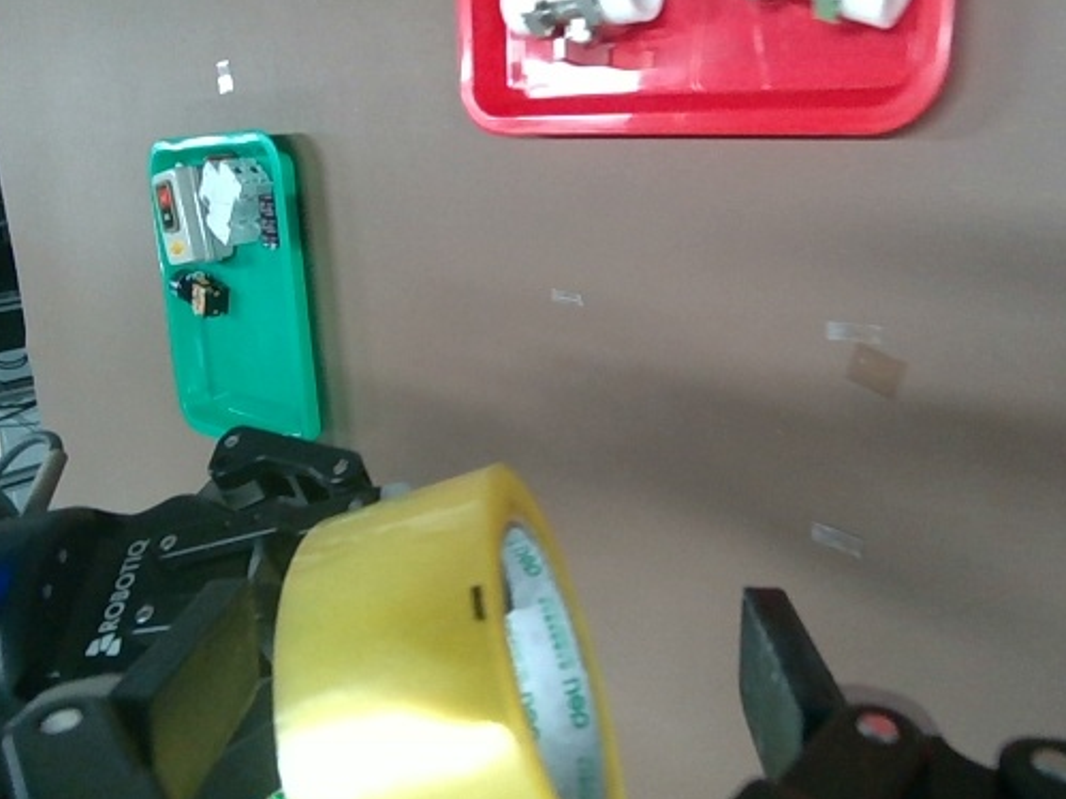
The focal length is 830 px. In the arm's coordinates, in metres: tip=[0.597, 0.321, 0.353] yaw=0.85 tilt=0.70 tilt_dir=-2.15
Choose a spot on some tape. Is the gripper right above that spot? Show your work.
Tape: pixel (439, 688)
Where the gripper would land: (506, 603)
Offset right in the picture ~ 0.000 m
Offset up in the picture ~ -0.008 m
Picture right, in the arm's axes = (cos(yaw), sin(yaw)) = (cos(0.85), sin(0.85)) = (0.660, 0.751)
Picture up, in the arm's axes = (-sin(yaw), cos(yaw)) = (-0.751, 0.660)
Move = offset right * picture right + offset up * picture up = 0.000 * (0.660, 0.751) + (-0.008) * (-0.751, 0.660) = (0.006, -0.005) m
Goal = tip + move = (0.597, 0.321) + (0.006, -0.005) = (0.603, 0.316) m
Distance to move = sqrt(0.006**2 + (-0.005)**2) = 0.008 m
Lined up (within 0.02 m)? 0.008 < 0.02, so yes
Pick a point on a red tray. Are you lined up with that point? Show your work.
Red tray: pixel (723, 65)
Where the gripper would land: (506, 603)
Offset right in the picture ~ -0.144 m, ignoring height (the point only appears right of the landing spot because of the viewpoint)
Offset up in the picture ~ 0.129 m
Picture right, in the arm's axes = (cos(yaw), sin(yaw)) = (cos(0.85), sin(0.85)) = (0.660, 0.751)
Picture up, in the arm's axes = (-sin(yaw), cos(yaw)) = (-0.751, 0.660)
Move = offset right * picture right + offset up * picture up = -0.144 * (0.660, 0.751) + 0.129 * (-0.751, 0.660) = (-0.192, -0.023) m
Goal = tip + move = (0.597, 0.321) + (-0.192, -0.023) = (0.405, 0.298) m
Distance to move = sqrt((-0.192)**2 + (-0.023)**2) = 0.193 m
Lined up (within 0.02 m)? 0.193 >= 0.02, so no
